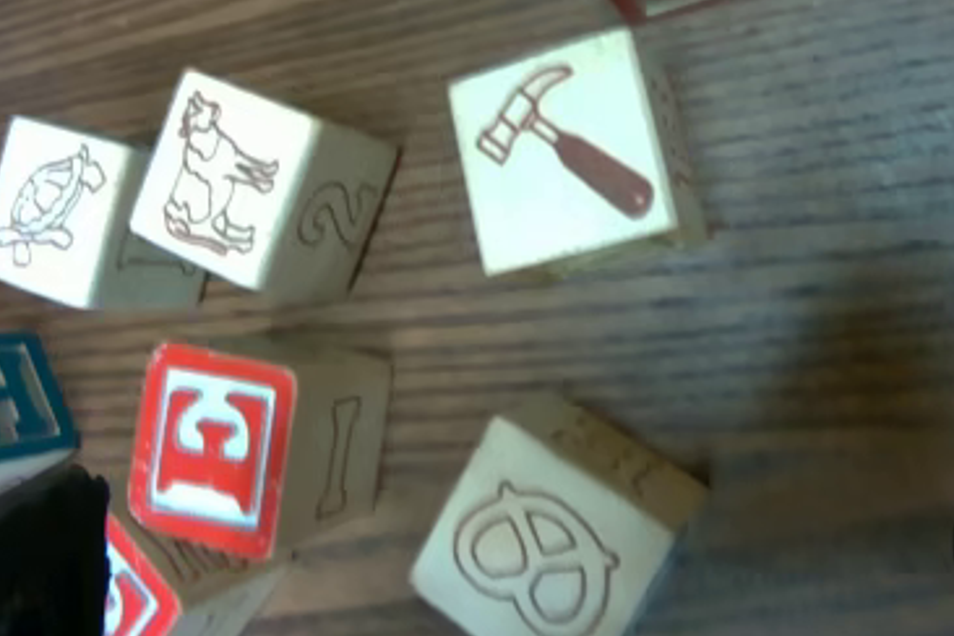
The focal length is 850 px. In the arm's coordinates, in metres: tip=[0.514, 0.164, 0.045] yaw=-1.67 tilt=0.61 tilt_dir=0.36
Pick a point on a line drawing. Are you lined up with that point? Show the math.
Line drawing: pixel (217, 168)
Where the gripper would land if it went straight down: (603, 476)
Offset right in the picture ≈ -0.067 m
Offset up in the picture ≈ 0.046 m
Picture right, in the arm's axes = (cos(yaw), sin(yaw)) = (cos(-1.67), sin(-1.67)) = (-0.099, -0.995)
Picture up, in the arm's axes = (-sin(yaw), cos(yaw)) = (0.995, -0.099)
Move = offset right × picture right + offset up × picture up = -0.067 × (-0.099, -0.995) + 0.046 × (0.995, -0.099) = (0.052, 0.062) m
Target = tip + move = (0.514, 0.164) + (0.052, 0.062) = (0.566, 0.226) m
Length of the move = √(0.052² + 0.062²) = 0.081 m
Lined up (within 0.02 m)? 0.081 ≥ 0.02, so no
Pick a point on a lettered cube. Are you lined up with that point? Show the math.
Lettered cube: pixel (572, 506)
Where the gripper would land if it went straight down: (603, 476)
Offset right in the picture ≈ -0.005 m
Offset up in the picture ≈ -0.004 m
Picture right, in the arm's axes = (cos(yaw), sin(yaw)) = (cos(-1.67), sin(-1.67)) = (-0.099, -0.995)
Picture up, in the arm's axes = (-sin(yaw), cos(yaw)) = (0.995, -0.099)
Move = offset right × picture right + offset up × picture up = -0.005 × (-0.099, -0.995) + (-0.004) × (0.995, -0.099) = (-0.003, 0.005) m
Target = tip + move = (0.514, 0.164) + (-0.003, 0.005) = (0.511, 0.169) m
Length of the move = √((-0.003)² + 0.005²) = 0.006 m
Lined up (within 0.02 m)? 0.006 < 0.02, so yes
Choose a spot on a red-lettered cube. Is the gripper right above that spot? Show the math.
Red-lettered cube: pixel (264, 413)
Where the gripper would land if it went straight down: (603, 476)
Offset right in the picture ≈ -0.055 m
Offset up in the picture ≈ 0.006 m
Picture right, in the arm's axes = (cos(yaw), sin(yaw)) = (cos(-1.67), sin(-1.67)) = (-0.099, -0.995)
Picture up, in the arm's axes = (-sin(yaw), cos(yaw)) = (0.995, -0.099)
Move = offset right × picture right + offset up × picture up = -0.055 × (-0.099, -0.995) + 0.006 × (0.995, -0.099) = (0.011, 0.054) m
Target = tip + move = (0.514, 0.164) + (0.011, 0.054) = (0.525, 0.218) m
Length of the move = √(0.011² + 0.054²) = 0.055 m
Lined up (within 0.02 m)? 0.055 ≥ 0.02, so no
